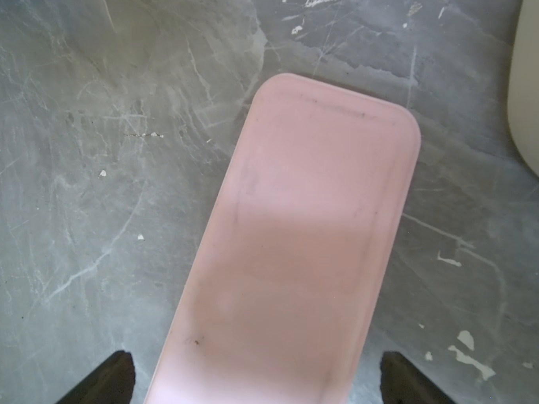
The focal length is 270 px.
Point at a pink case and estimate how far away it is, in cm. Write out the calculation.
Pixel: (255, 371)
Edges: (197, 254), (372, 311)
Span in pixels = sqrt((372 - 197)^2 + (311 - 254)^2) = 184 px
Physical span ≈ 10.9 cm
Distance = focal length * physical span / span in pixels = 270 * 10.9 / 184 = 16.0 cm
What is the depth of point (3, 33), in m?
0.208
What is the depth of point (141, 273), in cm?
17.2
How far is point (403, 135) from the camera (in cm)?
16.5
